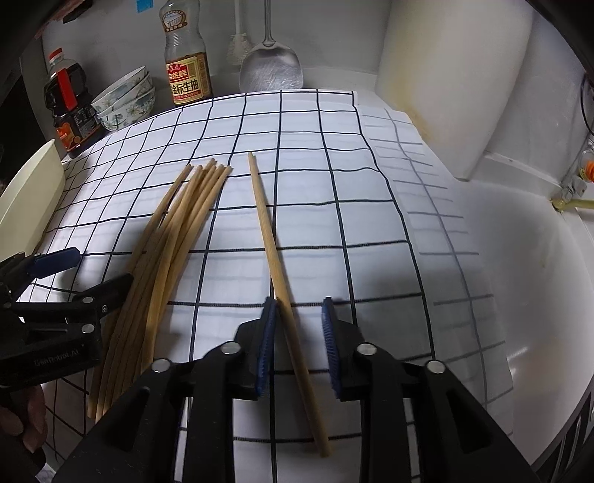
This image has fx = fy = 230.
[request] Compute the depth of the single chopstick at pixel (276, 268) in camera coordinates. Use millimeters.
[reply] 141 millimeters
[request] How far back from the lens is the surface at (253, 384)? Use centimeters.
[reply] 6.3 centimeters
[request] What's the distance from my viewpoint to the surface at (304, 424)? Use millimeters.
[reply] 94 millimeters
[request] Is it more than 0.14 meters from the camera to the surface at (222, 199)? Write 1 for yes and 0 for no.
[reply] 1
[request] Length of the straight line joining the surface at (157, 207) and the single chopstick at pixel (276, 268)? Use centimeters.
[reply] 12.3 centimeters
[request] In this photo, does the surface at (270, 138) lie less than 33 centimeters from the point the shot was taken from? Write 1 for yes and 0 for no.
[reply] 1
